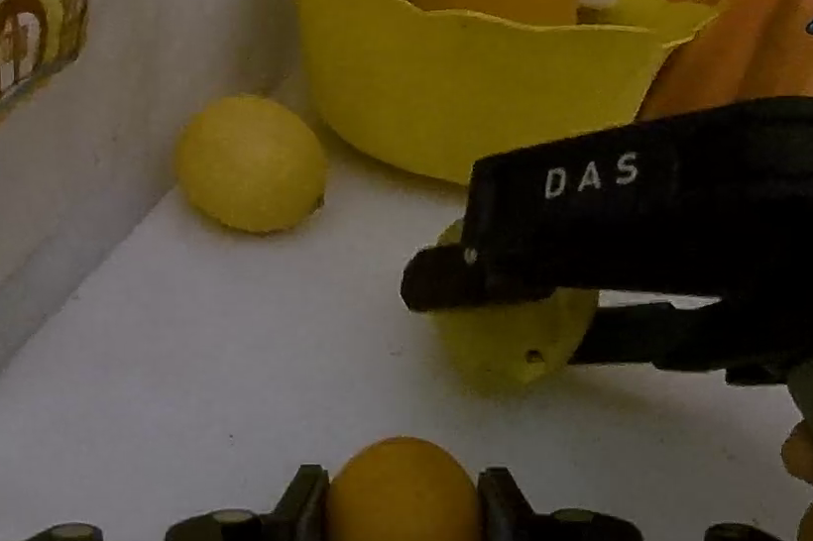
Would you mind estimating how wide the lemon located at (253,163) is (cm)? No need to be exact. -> 6
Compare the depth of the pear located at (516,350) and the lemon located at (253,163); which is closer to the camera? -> pear
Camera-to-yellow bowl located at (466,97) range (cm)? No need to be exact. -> 29
